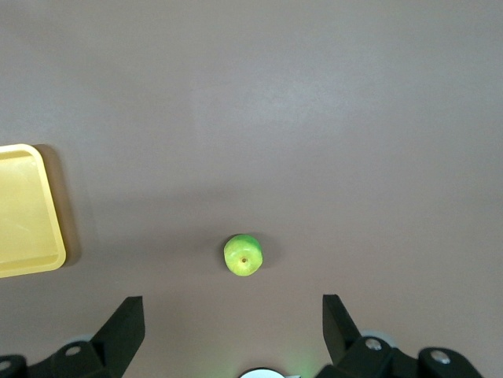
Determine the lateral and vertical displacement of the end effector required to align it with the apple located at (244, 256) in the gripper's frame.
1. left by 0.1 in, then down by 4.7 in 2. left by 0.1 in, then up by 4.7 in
1
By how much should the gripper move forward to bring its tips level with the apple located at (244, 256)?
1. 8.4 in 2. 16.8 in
2
